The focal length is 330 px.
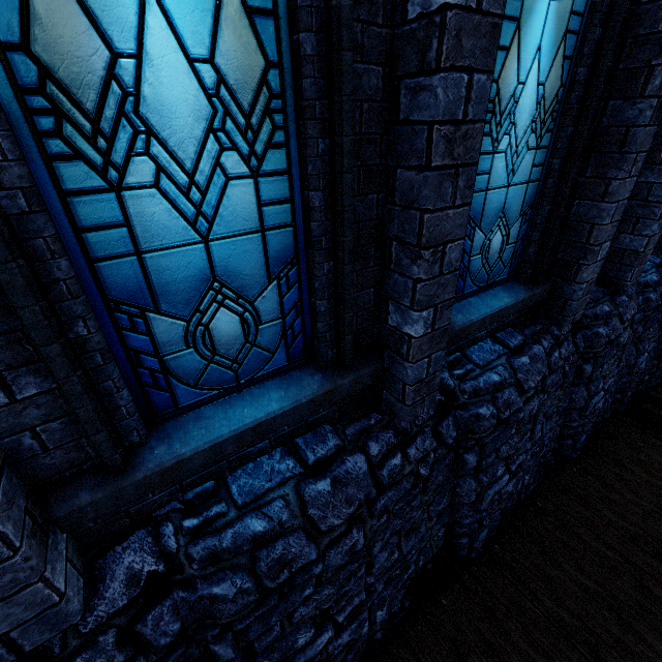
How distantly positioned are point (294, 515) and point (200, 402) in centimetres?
120

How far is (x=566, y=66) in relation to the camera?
3.07 metres

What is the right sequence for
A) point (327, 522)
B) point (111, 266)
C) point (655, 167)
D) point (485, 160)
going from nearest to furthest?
1. point (111, 266)
2. point (327, 522)
3. point (485, 160)
4. point (655, 167)

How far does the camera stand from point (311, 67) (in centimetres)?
178

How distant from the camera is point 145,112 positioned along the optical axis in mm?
1537

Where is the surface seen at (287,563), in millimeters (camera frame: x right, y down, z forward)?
(-346, 1828, 2605)

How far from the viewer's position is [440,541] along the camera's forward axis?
4379 millimetres

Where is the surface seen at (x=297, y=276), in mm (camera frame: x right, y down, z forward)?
(-241, -389, 2369)

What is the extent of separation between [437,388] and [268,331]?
5.70ft

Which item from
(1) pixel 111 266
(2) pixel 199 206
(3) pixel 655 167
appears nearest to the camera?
(1) pixel 111 266

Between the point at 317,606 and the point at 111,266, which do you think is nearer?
the point at 111,266

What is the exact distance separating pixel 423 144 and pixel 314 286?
114 centimetres

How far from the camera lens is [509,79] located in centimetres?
273

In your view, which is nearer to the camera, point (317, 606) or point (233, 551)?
point (233, 551)

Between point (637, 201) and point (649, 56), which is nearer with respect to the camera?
point (649, 56)

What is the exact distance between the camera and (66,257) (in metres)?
1.55

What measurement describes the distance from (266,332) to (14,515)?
1606 mm

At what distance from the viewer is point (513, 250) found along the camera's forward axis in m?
3.89

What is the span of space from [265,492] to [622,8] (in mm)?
5138

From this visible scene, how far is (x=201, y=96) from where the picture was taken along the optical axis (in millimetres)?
1631

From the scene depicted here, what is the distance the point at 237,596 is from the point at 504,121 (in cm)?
438

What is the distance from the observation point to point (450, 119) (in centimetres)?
192

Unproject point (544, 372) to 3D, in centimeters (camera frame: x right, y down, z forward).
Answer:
(280, 55, 434)
